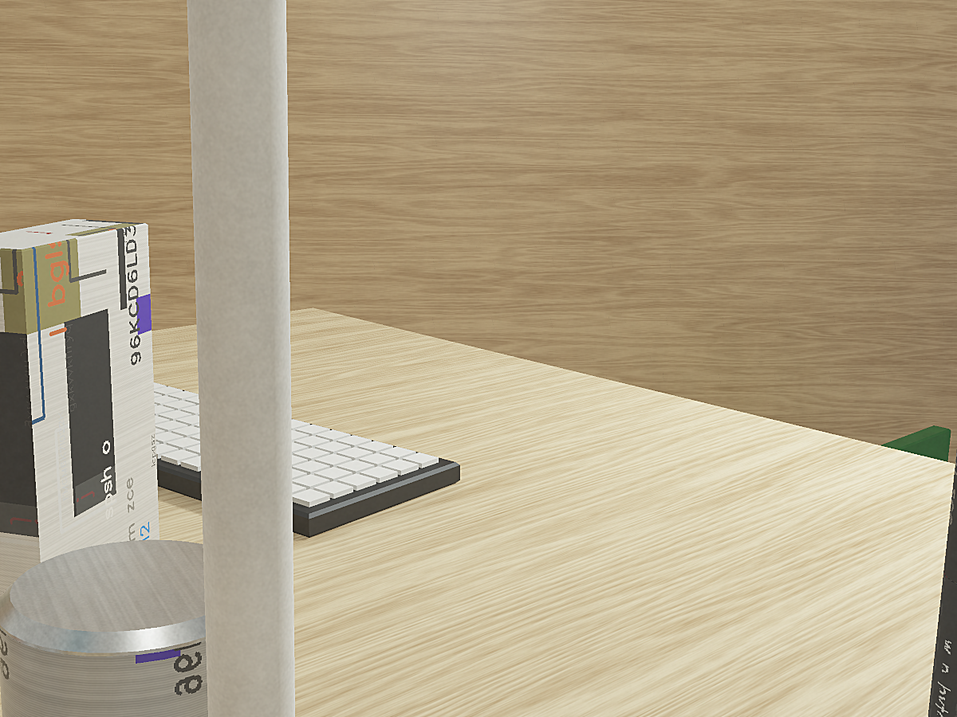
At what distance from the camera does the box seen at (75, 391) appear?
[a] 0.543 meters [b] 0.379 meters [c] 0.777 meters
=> [a]
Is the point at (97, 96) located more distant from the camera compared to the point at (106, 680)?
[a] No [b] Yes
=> [b]
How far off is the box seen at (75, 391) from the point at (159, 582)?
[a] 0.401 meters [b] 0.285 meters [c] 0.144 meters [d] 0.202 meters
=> [d]
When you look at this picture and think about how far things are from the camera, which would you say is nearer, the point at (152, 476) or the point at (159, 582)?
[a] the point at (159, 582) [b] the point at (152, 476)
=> [a]
